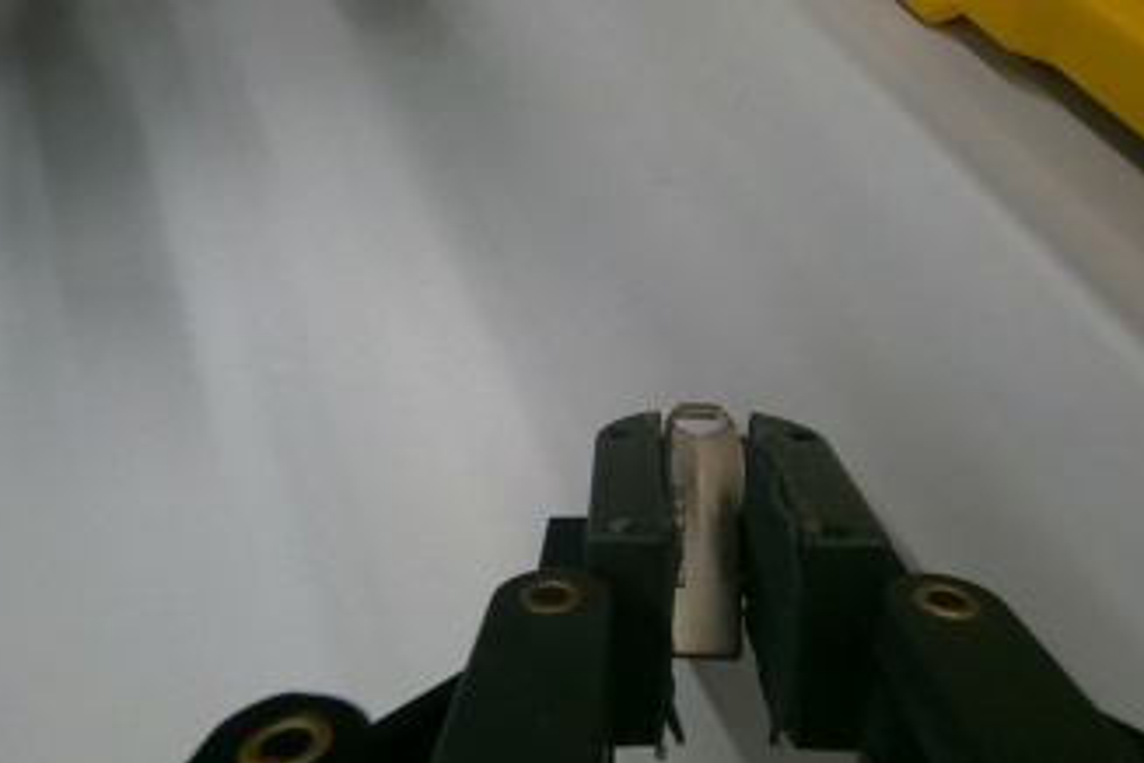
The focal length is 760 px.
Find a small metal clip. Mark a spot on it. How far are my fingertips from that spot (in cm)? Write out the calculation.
Where the fingertips would meet: at (687, 478), depth ≈ 11.2 cm
Small metal clip: at (701, 533), depth ≈ 9.3 cm
Ahead = object depth - fingertip depth = 9.3 - 11.2 = -1.9 cm
Right of the fingertips ≈ 0.0 cm
Down from the fingertips ≈ 0.5 cm
Distance = √(ahead² + right² + down²) = √((-1.9)² + 0.0² + 0.5²) = 2.0 cm
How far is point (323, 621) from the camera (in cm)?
12.6
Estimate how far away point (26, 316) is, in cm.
16.3
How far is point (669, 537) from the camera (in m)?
0.076
